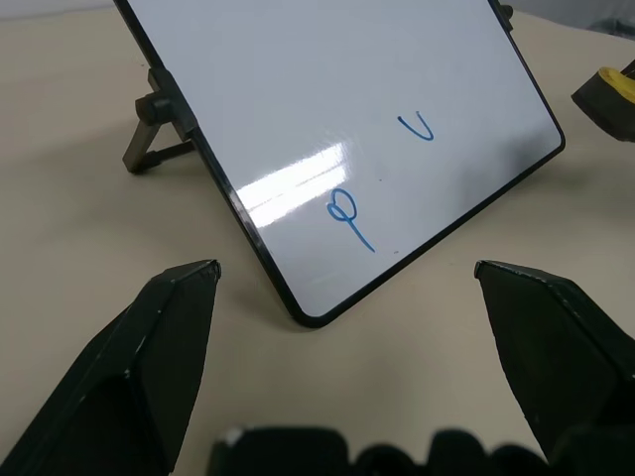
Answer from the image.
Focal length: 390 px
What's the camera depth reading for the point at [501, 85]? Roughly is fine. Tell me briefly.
About 291 millimeters from the camera.
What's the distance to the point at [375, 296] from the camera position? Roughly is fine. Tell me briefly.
About 204 millimeters from the camera.
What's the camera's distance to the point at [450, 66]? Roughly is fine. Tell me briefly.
It's roughly 268 millimeters from the lens.
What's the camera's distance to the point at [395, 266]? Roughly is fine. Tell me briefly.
The depth is 211 millimeters.
